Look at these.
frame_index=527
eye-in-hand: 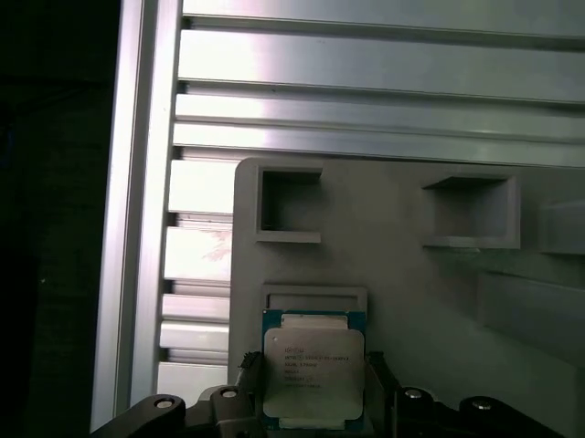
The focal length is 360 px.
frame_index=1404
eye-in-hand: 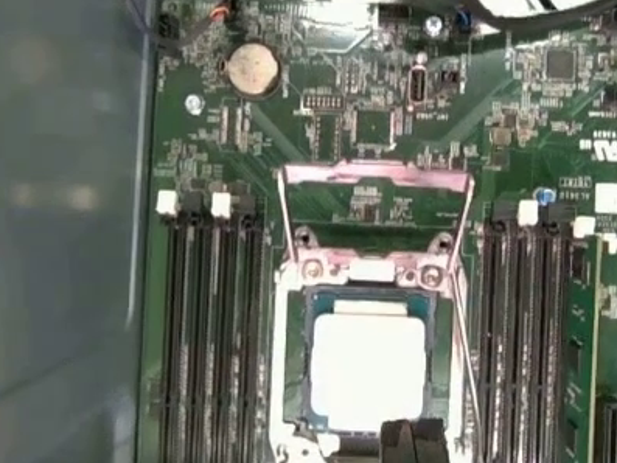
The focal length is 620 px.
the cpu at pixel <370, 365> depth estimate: 240 mm
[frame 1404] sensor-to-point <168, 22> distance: 243 mm
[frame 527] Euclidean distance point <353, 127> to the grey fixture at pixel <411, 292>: 103 mm
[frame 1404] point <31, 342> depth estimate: 184 mm
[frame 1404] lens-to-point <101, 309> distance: 228 mm
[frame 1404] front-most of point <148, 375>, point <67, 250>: Point <67, 250>
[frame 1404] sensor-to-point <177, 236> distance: 249 mm
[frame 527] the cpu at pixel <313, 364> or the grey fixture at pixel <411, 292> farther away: The grey fixture
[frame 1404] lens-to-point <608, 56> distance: 233 mm
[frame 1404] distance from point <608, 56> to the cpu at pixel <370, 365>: 156 mm
